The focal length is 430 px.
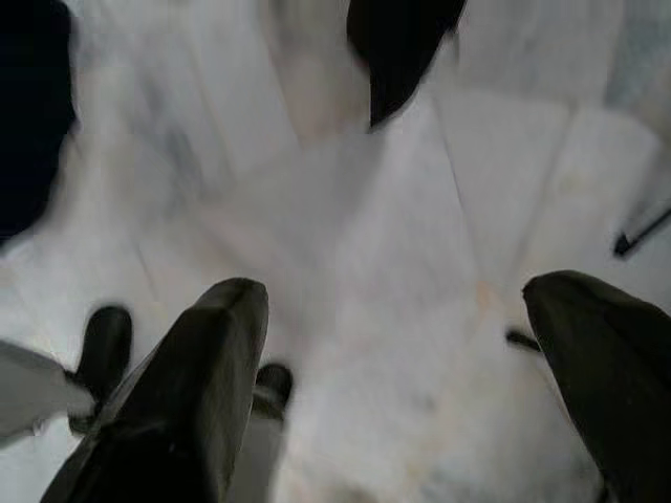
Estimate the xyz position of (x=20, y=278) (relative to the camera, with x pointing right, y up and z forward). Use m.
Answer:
(-0.465, -0.048, 0.627)

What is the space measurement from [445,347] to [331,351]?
0.582ft

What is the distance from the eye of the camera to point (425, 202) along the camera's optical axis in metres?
0.661

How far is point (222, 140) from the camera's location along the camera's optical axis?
639 millimetres

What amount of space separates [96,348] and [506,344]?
605 mm

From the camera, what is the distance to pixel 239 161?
2.102ft

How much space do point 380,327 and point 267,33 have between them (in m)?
0.480

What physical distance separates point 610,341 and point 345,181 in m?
0.592

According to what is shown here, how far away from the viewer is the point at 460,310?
66.4cm

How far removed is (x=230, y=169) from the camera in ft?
2.101

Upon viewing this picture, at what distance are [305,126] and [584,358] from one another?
60.9 cm

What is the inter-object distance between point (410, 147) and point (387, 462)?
19.41 inches

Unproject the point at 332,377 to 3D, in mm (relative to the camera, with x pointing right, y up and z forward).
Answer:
(-2, -203, 650)

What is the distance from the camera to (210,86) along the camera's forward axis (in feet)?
2.090

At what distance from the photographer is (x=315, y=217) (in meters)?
0.648

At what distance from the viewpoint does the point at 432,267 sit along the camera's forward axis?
0.661m

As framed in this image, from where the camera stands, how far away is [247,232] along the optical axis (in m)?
0.643

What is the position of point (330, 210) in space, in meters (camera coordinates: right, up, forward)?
(-0.005, 0.054, 0.649)
